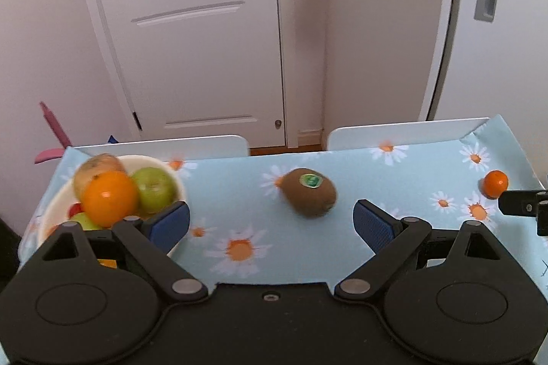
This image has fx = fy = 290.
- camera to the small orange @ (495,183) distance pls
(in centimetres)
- 27.6 cm
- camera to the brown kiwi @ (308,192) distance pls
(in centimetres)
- 28.7 cm
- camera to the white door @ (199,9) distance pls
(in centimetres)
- 105.1 cm
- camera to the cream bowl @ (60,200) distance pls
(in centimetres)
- 29.3 cm
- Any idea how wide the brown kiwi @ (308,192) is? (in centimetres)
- 4.9 cm
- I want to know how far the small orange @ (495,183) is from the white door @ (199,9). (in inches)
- 44.5 in
